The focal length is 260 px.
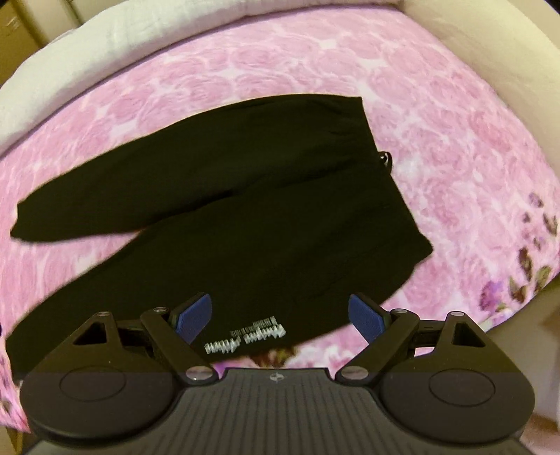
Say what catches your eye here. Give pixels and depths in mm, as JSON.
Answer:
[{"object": "white logo", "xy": [245, 338], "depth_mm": 326}]

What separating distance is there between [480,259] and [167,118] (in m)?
0.669

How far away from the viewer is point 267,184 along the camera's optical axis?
393 mm

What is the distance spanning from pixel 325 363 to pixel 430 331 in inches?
10.86

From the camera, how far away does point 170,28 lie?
0.532m

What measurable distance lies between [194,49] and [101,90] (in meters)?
0.324

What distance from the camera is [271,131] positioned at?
1.431 feet

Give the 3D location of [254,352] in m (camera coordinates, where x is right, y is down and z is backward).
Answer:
(-0.036, 0.152, -0.322)

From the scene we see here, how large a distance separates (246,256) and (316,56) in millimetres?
517

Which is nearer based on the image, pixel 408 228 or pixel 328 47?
pixel 408 228

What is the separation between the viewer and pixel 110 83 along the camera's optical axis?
1.906 feet

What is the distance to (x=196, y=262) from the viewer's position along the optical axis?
1.196 ft

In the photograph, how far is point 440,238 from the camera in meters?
0.350

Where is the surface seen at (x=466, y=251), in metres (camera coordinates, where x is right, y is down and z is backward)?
(0.291, 0.022, -0.337)

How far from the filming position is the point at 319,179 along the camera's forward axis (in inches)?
15.52

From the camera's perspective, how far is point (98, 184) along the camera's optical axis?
0.445 m

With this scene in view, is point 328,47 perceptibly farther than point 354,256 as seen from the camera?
Yes

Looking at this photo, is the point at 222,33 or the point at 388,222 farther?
the point at 222,33
